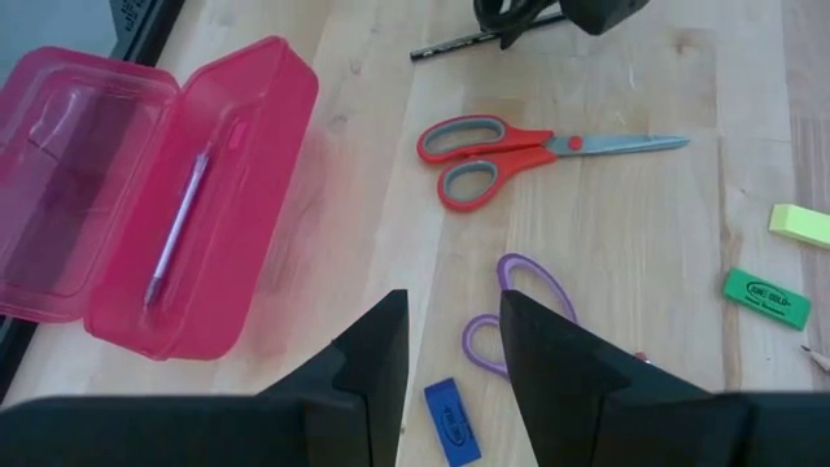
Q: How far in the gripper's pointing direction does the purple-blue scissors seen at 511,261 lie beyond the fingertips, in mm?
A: around 165 mm
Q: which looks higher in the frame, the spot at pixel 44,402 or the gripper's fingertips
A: the gripper's fingertips
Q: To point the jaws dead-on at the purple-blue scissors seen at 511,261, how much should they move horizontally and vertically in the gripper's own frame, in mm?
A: right 52 mm / down 57 mm
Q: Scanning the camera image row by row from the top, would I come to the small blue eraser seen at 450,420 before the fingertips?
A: no
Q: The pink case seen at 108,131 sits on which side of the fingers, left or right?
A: left
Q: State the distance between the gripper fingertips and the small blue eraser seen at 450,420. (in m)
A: around 0.177 m
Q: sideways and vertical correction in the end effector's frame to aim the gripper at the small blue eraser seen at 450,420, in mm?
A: right 9 mm / down 140 mm
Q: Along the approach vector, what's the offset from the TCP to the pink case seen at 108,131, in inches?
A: around 10.7 in
